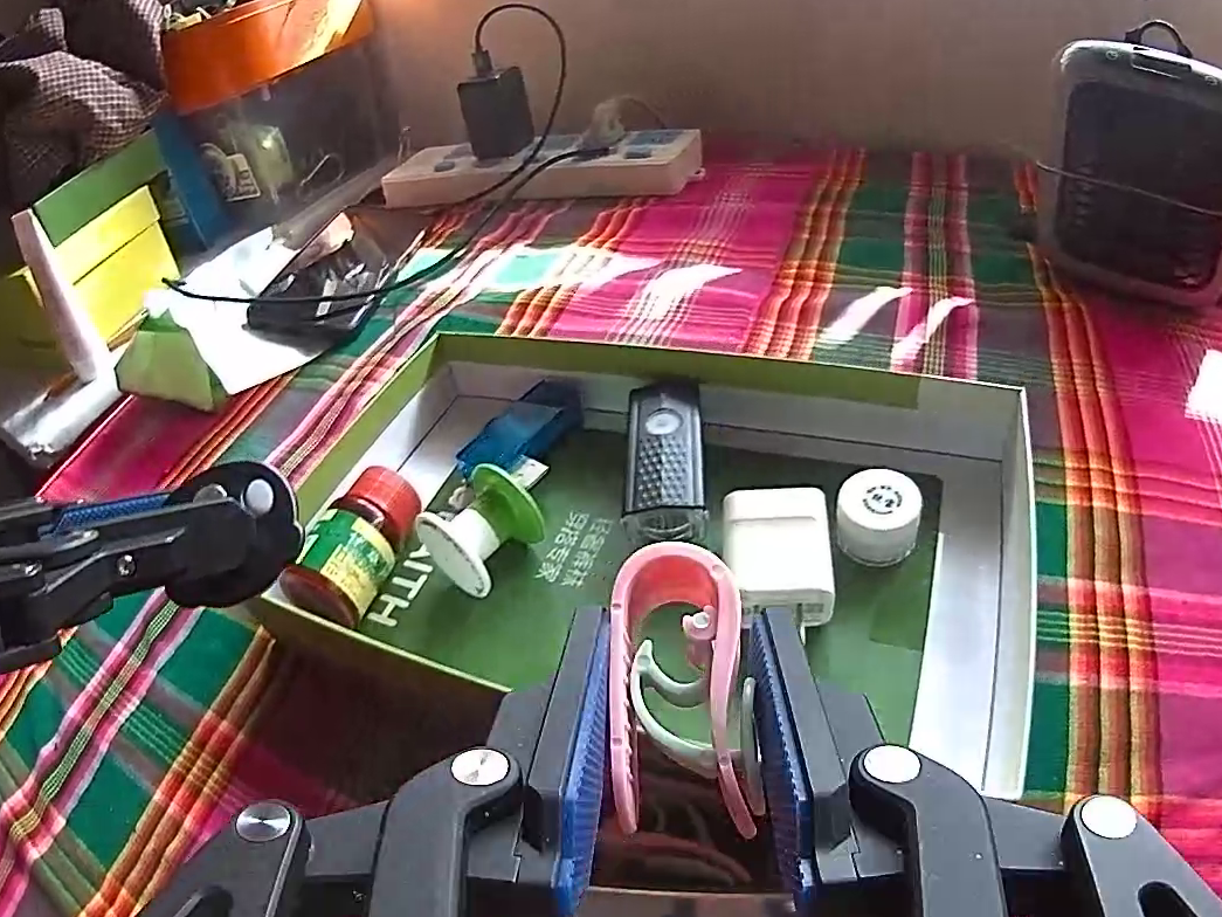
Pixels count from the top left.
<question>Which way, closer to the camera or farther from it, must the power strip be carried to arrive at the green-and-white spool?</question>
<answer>Closer.</answer>
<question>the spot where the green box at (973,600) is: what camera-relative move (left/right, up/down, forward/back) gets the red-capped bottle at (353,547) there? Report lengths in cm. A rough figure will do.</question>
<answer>Right: 20 centimeters, down: 2 centimeters, back: 1 centimeter.</answer>
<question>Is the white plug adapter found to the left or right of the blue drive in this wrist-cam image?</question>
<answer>Right.</answer>
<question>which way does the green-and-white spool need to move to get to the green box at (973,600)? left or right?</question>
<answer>Right.</answer>
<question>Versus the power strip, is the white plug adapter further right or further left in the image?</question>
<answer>Right.</answer>
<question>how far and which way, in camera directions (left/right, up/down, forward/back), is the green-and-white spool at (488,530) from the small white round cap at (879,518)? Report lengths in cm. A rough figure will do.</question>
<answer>Left: 12 centimeters, down: 0 centimeters, forward: 1 centimeter.</answer>
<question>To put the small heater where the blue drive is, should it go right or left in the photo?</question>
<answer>Left.</answer>
